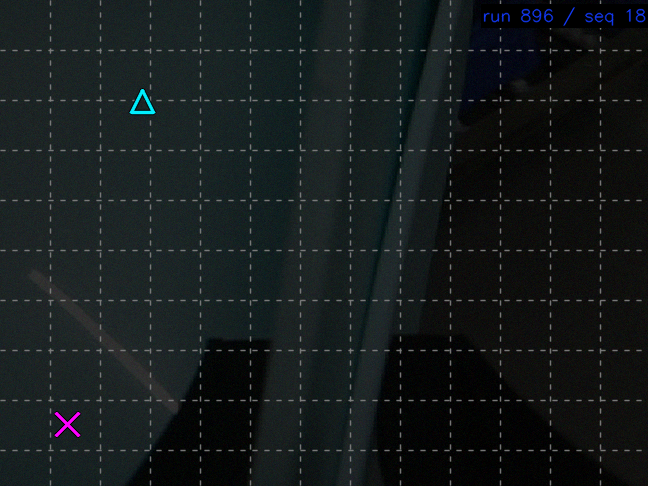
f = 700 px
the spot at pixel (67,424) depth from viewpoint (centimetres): 21.2
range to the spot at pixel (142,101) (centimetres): 20.6
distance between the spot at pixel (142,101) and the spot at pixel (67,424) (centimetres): 9.8
